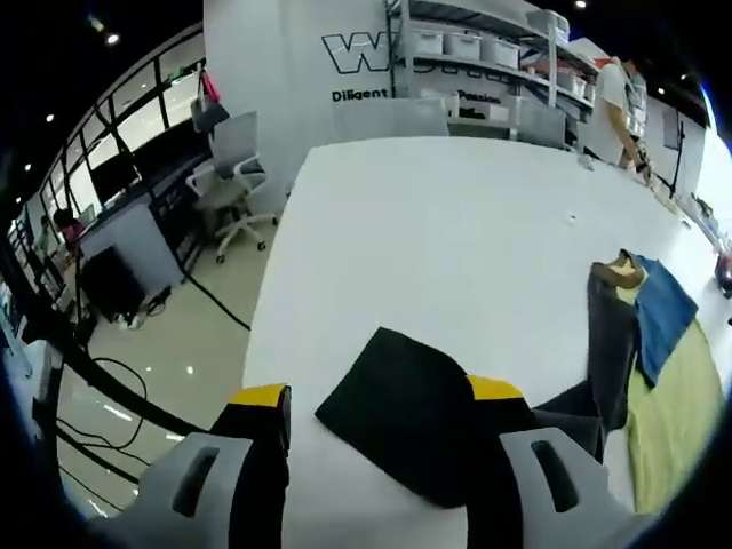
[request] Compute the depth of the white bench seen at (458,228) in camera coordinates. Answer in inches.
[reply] about 11.4 in
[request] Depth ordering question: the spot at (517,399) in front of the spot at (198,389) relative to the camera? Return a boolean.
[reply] true
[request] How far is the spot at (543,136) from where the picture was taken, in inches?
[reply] about 61.5 in
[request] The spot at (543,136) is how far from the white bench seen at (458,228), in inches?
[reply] about 91.3 in
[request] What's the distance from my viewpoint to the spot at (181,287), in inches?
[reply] about 55.7 in
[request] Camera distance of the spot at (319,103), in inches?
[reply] about 72.6 in
